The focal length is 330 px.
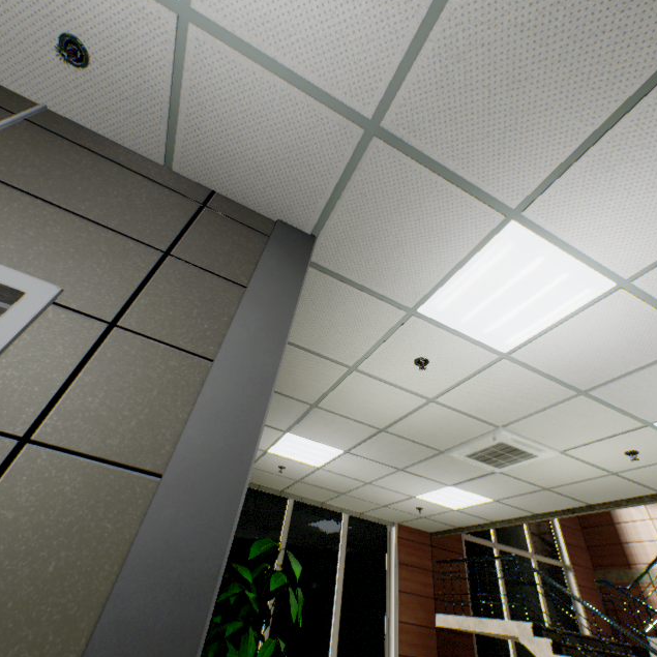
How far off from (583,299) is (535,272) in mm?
468

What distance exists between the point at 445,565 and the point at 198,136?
9754 millimetres

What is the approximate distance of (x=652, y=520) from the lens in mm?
9127

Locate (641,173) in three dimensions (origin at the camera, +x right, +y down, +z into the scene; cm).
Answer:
(166, -82, 175)

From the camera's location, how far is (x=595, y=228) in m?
2.00

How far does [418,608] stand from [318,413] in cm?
607

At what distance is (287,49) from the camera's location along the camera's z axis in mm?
1563

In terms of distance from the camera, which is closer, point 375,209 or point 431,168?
point 431,168

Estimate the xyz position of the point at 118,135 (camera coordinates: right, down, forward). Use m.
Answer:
(-1.25, -1.15, 1.97)

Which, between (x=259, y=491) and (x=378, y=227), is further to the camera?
(x=259, y=491)

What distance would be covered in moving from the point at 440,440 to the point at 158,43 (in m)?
4.61

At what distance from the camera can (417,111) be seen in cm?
168

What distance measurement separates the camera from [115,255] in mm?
1573

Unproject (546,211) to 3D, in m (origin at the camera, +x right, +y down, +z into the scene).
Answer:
(1.30, -0.70, 1.97)

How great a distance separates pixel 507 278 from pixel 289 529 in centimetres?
693

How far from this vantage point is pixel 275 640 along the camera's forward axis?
196 inches

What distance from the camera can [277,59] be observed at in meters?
1.60

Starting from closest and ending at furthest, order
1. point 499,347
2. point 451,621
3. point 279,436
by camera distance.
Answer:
point 499,347, point 279,436, point 451,621

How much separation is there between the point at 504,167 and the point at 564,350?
5.90 ft

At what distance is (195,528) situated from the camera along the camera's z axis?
110 centimetres

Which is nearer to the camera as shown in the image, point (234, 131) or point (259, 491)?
point (234, 131)

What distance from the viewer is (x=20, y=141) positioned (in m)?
1.70

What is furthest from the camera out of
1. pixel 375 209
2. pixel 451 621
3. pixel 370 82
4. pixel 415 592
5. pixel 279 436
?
pixel 415 592
